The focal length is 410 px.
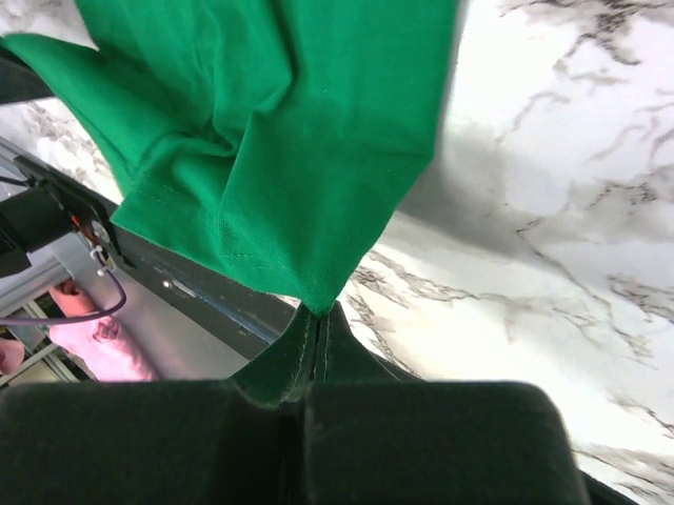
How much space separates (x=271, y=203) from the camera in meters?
0.152

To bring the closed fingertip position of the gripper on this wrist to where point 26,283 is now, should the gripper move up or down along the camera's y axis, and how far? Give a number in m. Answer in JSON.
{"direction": "down", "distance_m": 0.033}

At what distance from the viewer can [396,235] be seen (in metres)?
0.181

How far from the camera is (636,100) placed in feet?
0.332

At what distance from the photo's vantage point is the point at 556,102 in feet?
0.368

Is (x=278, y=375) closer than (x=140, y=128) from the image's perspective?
Yes

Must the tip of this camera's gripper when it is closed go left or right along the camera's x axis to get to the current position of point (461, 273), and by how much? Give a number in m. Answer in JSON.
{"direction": "right", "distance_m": 0.056}

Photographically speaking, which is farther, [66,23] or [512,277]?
[66,23]

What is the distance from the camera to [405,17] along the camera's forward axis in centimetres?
12.1

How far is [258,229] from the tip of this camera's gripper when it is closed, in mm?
37

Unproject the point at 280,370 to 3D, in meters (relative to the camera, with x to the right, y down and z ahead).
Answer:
(-0.012, 0.024, 0.085)

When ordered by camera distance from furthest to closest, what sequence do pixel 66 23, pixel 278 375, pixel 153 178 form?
pixel 66 23 → pixel 153 178 → pixel 278 375

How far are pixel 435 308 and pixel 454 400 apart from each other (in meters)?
0.165

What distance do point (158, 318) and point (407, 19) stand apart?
0.519 metres

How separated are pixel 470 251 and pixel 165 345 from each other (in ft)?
1.859

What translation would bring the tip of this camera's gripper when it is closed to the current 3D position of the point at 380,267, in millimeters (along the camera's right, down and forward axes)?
(26, -13, 51)

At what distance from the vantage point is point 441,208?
0.517 feet

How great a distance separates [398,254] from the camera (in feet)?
0.614

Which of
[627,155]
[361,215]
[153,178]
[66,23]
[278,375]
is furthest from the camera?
[66,23]

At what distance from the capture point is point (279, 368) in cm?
8.5

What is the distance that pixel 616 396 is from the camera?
0.516 feet

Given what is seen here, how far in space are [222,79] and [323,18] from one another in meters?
0.054

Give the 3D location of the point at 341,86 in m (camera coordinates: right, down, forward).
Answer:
(0.001, -0.060, 0.148)

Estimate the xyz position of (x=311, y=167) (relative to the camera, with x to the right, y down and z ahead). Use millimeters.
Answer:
(-11, -33, 157)

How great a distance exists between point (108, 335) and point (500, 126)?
0.787 meters

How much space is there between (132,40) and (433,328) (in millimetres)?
209
